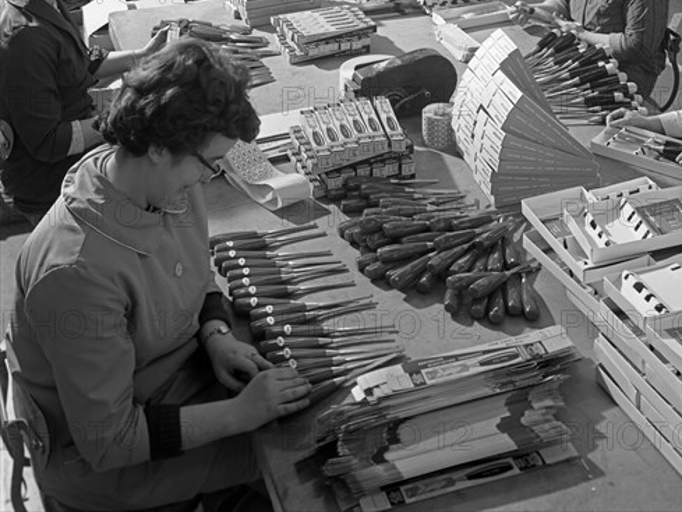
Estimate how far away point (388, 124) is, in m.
4.215
